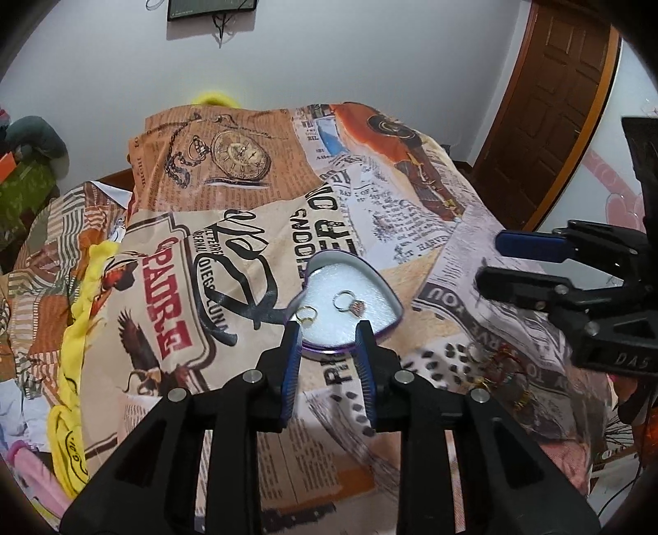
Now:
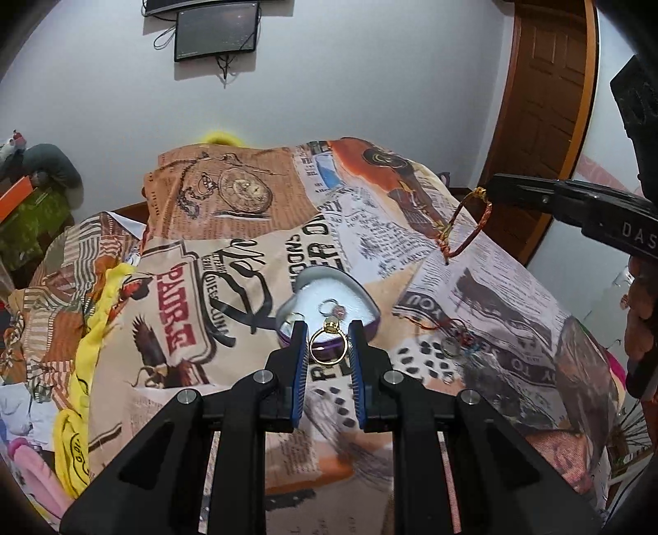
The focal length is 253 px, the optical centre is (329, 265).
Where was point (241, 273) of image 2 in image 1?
[240, 255]
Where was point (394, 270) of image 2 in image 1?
[411, 256]
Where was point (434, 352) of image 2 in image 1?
[458, 355]
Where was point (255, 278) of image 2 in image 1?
[257, 261]
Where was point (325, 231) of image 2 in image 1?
[334, 206]
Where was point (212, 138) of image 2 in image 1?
[206, 98]
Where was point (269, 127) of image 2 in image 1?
[265, 88]
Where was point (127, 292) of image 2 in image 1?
[110, 281]
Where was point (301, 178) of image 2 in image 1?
[302, 143]
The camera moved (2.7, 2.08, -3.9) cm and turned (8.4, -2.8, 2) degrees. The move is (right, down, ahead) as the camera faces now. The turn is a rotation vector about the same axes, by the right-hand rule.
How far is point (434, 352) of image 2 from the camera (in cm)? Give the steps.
In image 1: (458, 355)
Lens distortion: too large to triangulate
Depth by eye ≈ 20.9 cm
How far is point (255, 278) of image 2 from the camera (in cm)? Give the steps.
In image 1: (257, 261)
Lens distortion: small
With the camera's turn undone = (257, 261) rotated by (-8.4, 2.8, -2) degrees = (270, 300)
Parallax in y = 300 - 278 = 22 px
Pixels from centre = 300 - 265 = 35 px
Depth = (focal length × move down - pixels from centre × move ahead) / parallax = (253 × 2.08 - 35 × (-3.9)) / 22 = (526.24 - (-136.5)) / 22 = 662.74 / 22 = 30.1 cm
